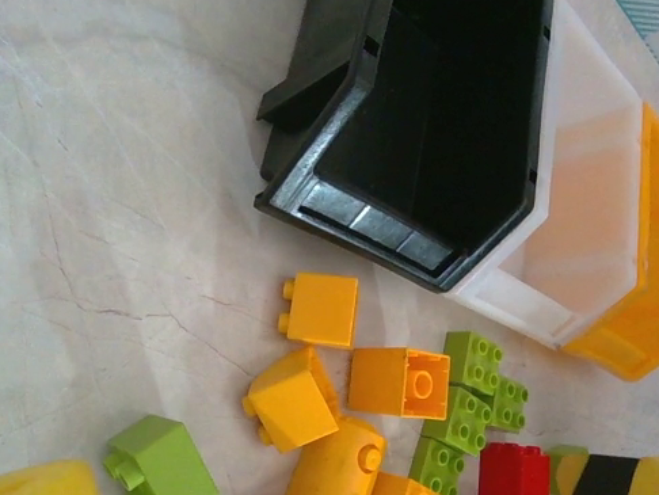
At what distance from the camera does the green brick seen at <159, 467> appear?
18.0 cm.
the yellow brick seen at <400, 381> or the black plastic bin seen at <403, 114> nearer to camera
The yellow brick.
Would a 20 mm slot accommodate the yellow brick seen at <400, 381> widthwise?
No.
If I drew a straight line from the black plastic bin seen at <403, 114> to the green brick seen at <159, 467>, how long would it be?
23.6 cm.
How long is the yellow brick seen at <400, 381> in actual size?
4.7 cm.
